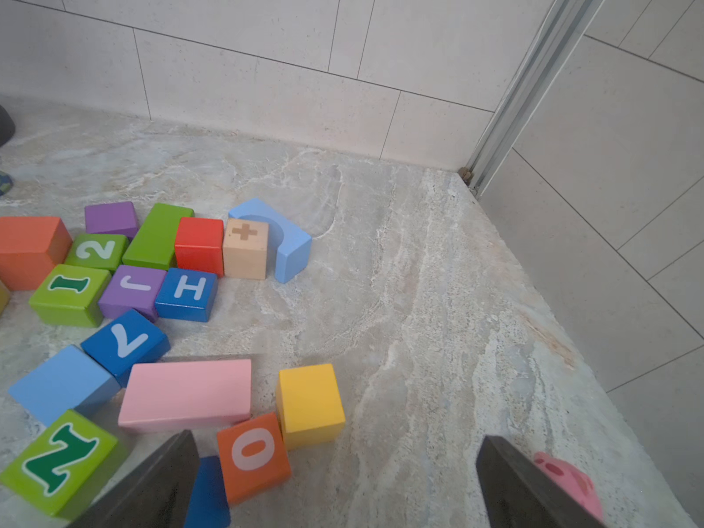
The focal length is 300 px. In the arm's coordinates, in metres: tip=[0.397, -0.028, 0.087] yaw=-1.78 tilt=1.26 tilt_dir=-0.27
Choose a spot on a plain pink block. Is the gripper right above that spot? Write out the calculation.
Plain pink block: at (179, 394)
Spot straight below the gripper: (305, 504)
Gap right in the image: about -0.070 m
Gap up in the image: about 0.037 m
Image right, in the arm's axes = (cos(yaw), sin(yaw)) = (cos(-1.78), sin(-1.78)) = (-0.208, -0.978)
Image up, in the arm's axes = (-sin(yaw), cos(yaw)) = (0.978, -0.208)
Move = gap right * image right + gap up * image up = -0.070 * (-0.208, -0.978) + 0.037 * (0.978, -0.208) = (0.051, 0.061) m
New position = tip + move = (0.397, -0.028) + (0.051, 0.061) = (0.448, 0.033) m
Length of the move = sqrt(0.051^2 + 0.061^2) = 0.080 m
Lined up (within 0.02 m)? 0.080 >= 0.02, so no
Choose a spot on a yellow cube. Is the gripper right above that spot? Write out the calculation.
Yellow cube: at (311, 413)
Spot straight below the gripper: (305, 504)
Gap right in the image: about -0.003 m
Gap up in the image: about 0.029 m
Image right, in the arm's axes = (cos(yaw), sin(yaw)) = (cos(-1.78), sin(-1.78)) = (-0.208, -0.978)
Image up, in the arm's axes = (-sin(yaw), cos(yaw)) = (0.978, -0.208)
Move = gap right * image right + gap up * image up = -0.003 * (-0.208, -0.978) + 0.029 * (0.978, -0.208) = (0.029, -0.003) m
New position = tip + move = (0.397, -0.028) + (0.029, -0.003) = (0.426, -0.031) m
Length of the move = sqrt(0.029^2 + (-0.003)^2) = 0.029 m
Lined up (within 0.02 m)? 0.029 >= 0.02, so no
